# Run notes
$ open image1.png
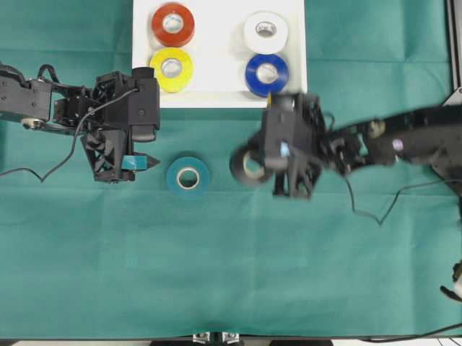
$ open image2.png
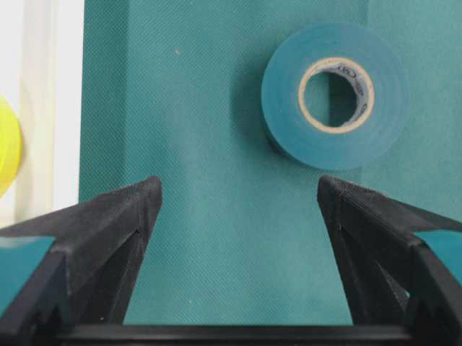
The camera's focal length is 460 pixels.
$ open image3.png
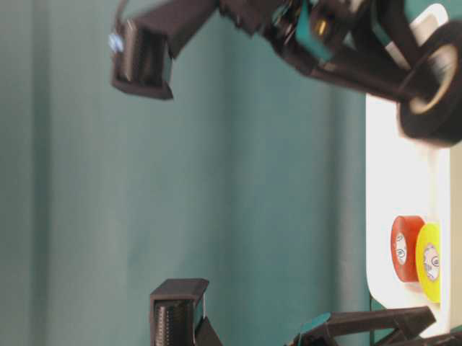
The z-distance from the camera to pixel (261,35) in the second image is 0.234 m.
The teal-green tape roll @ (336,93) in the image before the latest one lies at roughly 0.235 m from the camera.
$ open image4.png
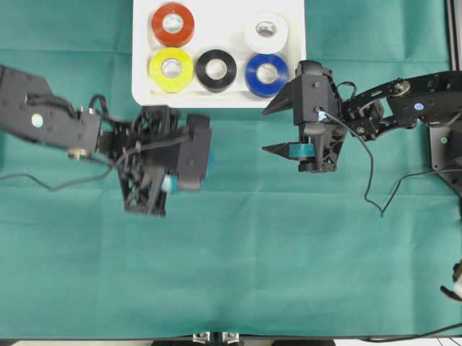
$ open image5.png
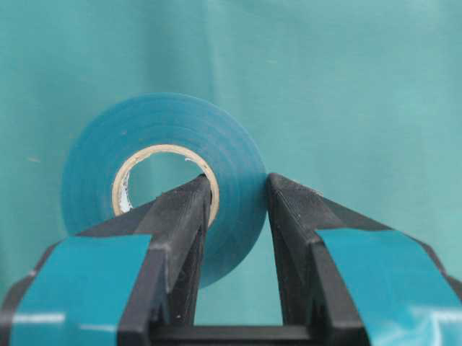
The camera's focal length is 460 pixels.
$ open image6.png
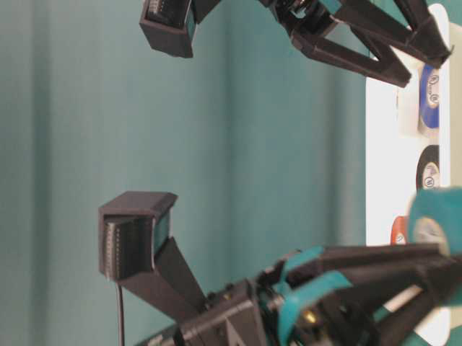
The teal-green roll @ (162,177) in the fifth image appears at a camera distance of 0.231 m.
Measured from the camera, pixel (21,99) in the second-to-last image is 0.234 m away.
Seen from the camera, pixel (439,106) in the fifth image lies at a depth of 0.247 m.
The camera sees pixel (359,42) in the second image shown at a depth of 0.218 m.
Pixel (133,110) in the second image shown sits 0.229 m from the camera.
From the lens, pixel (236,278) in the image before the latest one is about 0.245 m away.
